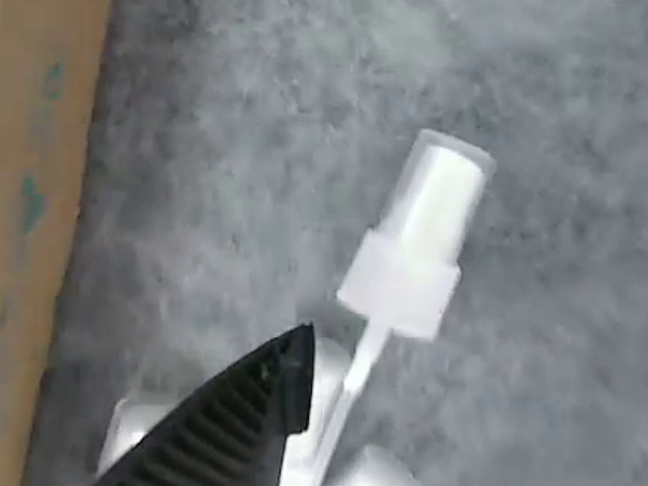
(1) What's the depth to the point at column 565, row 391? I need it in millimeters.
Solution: 164 millimeters.
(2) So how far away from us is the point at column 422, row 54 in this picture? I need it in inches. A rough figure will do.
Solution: 6 inches.
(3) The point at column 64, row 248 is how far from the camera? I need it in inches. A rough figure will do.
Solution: 6 inches.
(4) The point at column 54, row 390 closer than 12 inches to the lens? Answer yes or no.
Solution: Yes.
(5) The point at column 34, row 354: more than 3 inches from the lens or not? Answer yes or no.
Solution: Yes.
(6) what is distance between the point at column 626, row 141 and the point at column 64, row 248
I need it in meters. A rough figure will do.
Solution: 0.13 meters.
